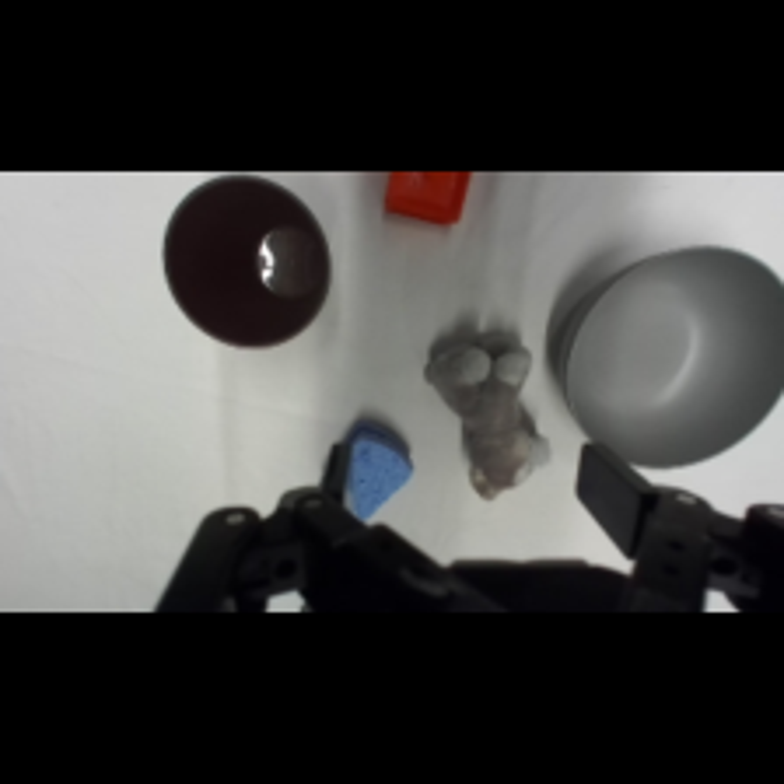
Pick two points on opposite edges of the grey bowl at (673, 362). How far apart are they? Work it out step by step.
Actual size: about 17.5 cm
Edges: (670, 253), (670, 467)
Size in the image = 467 - 253 = 214 px
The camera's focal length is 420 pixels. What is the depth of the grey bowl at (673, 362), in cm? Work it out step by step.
Distance = focal length * actual size / size in the image = 420 * 17.5 / 214 = 34.3 cm
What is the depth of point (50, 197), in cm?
34.1
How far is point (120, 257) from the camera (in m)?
0.354
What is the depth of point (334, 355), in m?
0.380
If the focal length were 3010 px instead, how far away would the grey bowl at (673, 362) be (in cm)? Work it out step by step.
Distance = focal length * actual size / size in the image = 3010 * 17.5 / 214 = 246.1 cm
